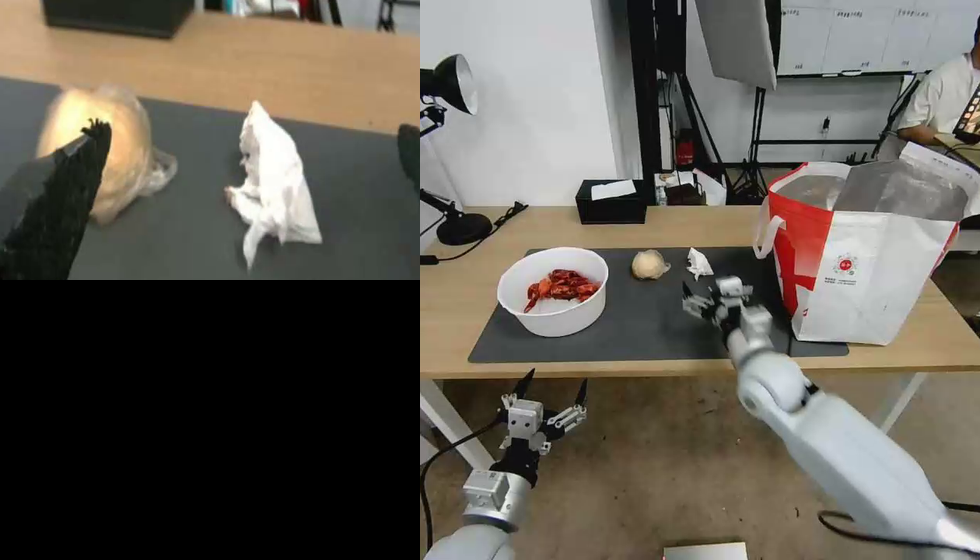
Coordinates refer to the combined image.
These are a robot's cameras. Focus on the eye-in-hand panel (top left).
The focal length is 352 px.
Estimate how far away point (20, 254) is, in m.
0.075
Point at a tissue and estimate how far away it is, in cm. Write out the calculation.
Pixel: (274, 184)
Edge pixels: (224, 193), (303, 170)
Apparent size = √((303 - 224)² + (193 - 170)²) = 82 px
Physical size ≈ 5.8 cm
Depth = focal length × physical size / apparent size = 352 × 5.8 / 82 = 24.9 cm
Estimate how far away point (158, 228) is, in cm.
24.4
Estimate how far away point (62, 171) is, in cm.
9.3
